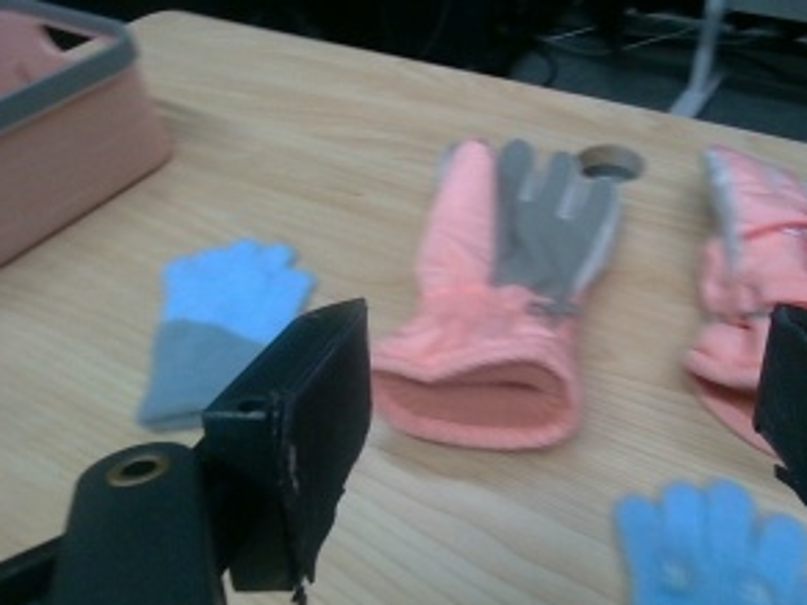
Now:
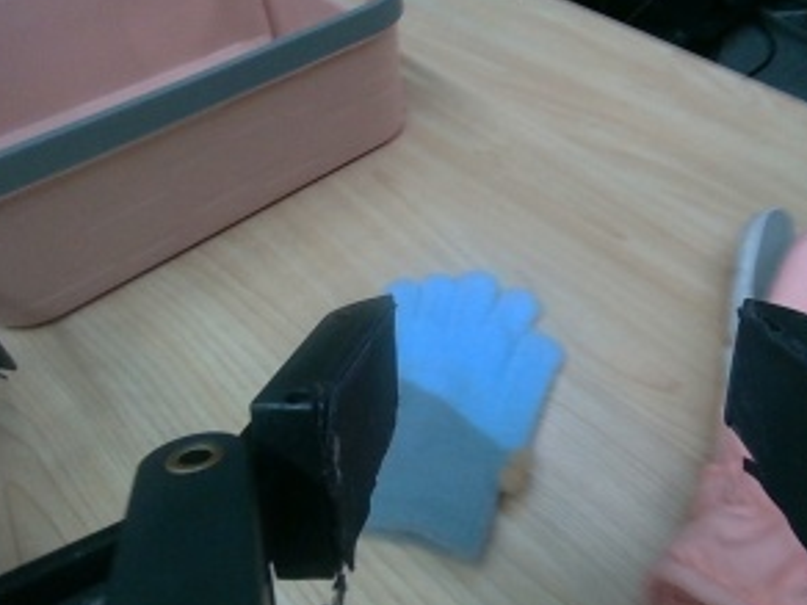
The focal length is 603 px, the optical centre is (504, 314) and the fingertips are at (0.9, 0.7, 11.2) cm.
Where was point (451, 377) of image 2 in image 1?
[221, 310]
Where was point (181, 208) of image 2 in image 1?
out of view
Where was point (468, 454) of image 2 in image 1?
[237, 353]
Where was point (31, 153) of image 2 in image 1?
out of view
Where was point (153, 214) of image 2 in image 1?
out of view
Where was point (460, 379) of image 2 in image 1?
[228, 310]
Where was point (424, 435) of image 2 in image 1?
[201, 351]
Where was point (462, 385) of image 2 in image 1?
[231, 313]
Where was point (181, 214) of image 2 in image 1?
out of view
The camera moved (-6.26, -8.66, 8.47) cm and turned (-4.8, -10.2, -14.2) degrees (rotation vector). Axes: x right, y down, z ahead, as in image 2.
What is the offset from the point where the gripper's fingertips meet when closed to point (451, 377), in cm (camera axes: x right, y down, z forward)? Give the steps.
Match in image 1: (221, 310)
Lens distortion: small
With the camera's turn undone = (221, 310) rotated by (4.8, 10.2, 14.2) degrees = (355, 209)
Disparity in y = 209 - 377 = -168 px
Pixels from centre = 209 - 314 = -105 px
Depth = (focal length * move down - pixels from centre * move ahead) / disparity = (603 * (-8.66) - (-105) * 8.47) / (-168) = (-5221.98 - (-889.35)) / (-168) = -4332.63 / (-168) = 25.8 cm
Right of the camera = (x - centre x) * depth / focal length = (451 - 504) * 25.8 / 603 = -2.3 cm
Down from the camera = (y - centre y) * depth / focal length = (377 - 314) * 25.8 / 603 = 2.7 cm
From the fingertips = (right, down, depth) - fingertips = (-2.3, 2.7, 25.8) - (0.9, 0.7, 11.2) = (-3.2, 2.0, 14.6) cm
Between the fingers? no
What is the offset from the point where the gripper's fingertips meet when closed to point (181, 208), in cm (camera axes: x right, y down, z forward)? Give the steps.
Match in image 1: out of view, so can't triangulate
Depth ≈ 29.6 cm
Right of the camera = (x - centre x) * depth / focal length = (181 - 504) * 29.6 / 603 = -15.9 cm
Down from the camera = (y - centre y) * depth / focal length = (208 - 314) * 29.6 / 603 = -5.2 cm
From the fingertips = (right, down, depth) - fingertips = (-15.9, -5.2, 29.6) - (0.9, 0.7, 11.2) = (-16.8, -5.9, 18.4) cm
Between the fingers? no
